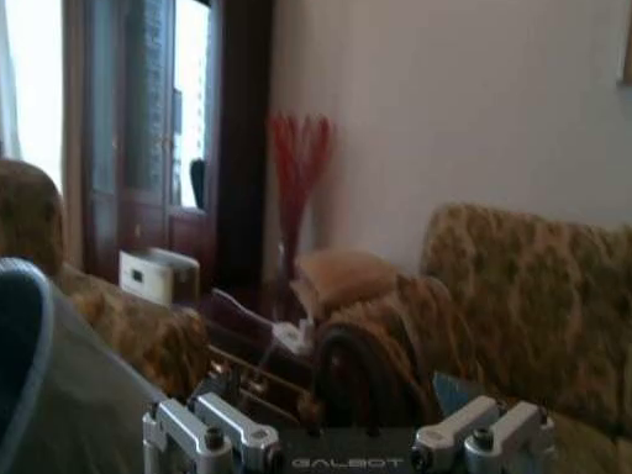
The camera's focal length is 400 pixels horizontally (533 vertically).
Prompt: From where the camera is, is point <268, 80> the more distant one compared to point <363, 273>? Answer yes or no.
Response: Yes.

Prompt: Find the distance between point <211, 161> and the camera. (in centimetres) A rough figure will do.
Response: 230

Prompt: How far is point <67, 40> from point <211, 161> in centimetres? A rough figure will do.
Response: 165

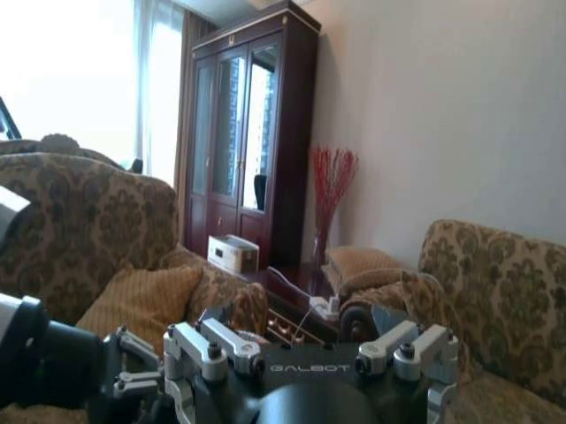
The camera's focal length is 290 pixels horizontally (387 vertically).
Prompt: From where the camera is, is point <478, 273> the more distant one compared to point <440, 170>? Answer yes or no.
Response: No.

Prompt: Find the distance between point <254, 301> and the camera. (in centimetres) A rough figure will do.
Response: 116

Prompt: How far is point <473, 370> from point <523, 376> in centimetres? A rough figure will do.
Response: 21

